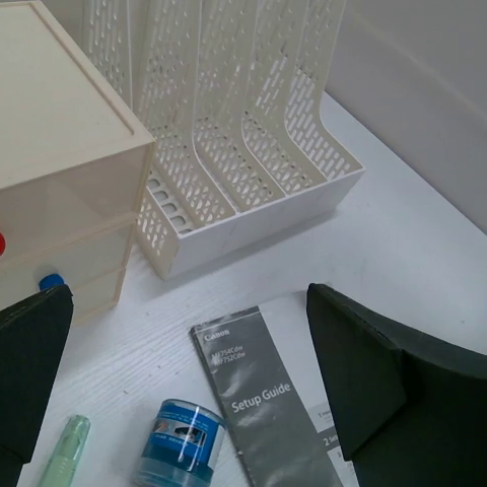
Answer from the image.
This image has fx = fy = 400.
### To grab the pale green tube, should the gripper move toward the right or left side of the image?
left

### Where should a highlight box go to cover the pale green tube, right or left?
left

